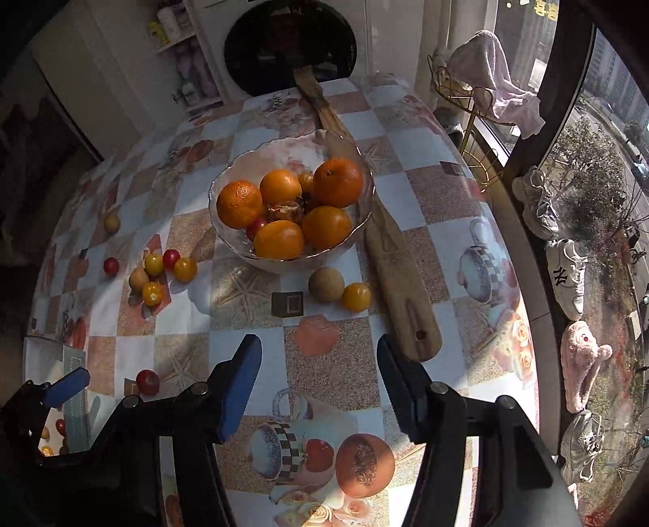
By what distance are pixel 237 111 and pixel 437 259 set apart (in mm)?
366

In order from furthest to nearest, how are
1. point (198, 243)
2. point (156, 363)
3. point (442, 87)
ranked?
point (442, 87)
point (198, 243)
point (156, 363)

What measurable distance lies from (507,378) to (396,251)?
13.4 centimetres

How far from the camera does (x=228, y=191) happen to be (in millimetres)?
163

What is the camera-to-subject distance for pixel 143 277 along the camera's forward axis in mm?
198

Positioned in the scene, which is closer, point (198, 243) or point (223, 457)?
point (223, 457)

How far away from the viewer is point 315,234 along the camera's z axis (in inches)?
6.87

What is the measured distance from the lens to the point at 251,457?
0.144 metres

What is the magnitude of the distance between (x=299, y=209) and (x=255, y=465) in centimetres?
20.1

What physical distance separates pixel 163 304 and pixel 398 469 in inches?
9.46

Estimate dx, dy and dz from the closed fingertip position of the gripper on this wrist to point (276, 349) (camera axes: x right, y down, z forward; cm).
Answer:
(-3.1, 1.7, 4.6)

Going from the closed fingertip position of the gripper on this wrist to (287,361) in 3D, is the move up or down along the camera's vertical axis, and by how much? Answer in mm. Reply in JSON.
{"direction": "down", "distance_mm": 24}

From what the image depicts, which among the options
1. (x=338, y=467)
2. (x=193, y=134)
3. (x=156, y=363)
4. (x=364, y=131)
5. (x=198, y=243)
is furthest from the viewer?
(x=193, y=134)

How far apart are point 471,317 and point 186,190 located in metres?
0.319

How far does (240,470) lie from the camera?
0.456ft

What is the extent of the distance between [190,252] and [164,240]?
4.6cm

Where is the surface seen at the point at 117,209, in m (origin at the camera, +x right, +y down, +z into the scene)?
(-0.303, -0.101, 0.277)

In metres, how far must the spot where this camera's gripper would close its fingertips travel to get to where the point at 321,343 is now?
0.046

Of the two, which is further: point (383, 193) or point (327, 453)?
point (383, 193)

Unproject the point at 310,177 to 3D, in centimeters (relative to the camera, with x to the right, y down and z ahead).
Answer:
(-0.7, -9.0, 21.3)

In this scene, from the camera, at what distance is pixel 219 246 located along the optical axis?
0.713 ft

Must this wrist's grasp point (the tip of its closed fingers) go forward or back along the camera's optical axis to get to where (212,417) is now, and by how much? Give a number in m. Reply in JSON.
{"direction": "back", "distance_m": 0.066}

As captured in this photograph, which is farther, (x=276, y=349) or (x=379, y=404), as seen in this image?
(x=276, y=349)

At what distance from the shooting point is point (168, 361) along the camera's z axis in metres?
0.180

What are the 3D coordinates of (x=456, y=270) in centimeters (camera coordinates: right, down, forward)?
(10.8, -0.5, 17.4)

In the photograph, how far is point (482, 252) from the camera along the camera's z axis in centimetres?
17.3

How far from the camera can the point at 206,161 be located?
27.4cm
